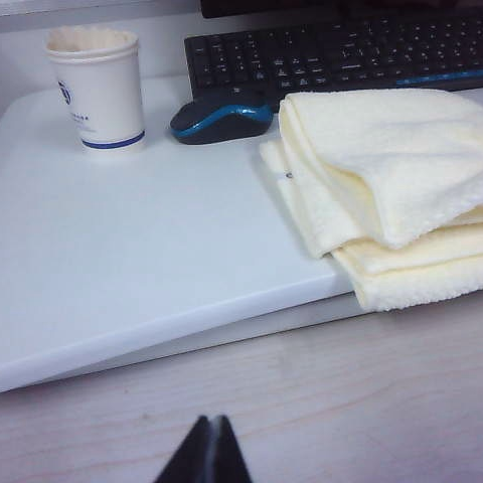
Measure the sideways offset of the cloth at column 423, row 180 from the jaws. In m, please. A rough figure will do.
0.10 m right
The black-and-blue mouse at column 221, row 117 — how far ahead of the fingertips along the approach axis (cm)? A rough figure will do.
Roughly 34 cm
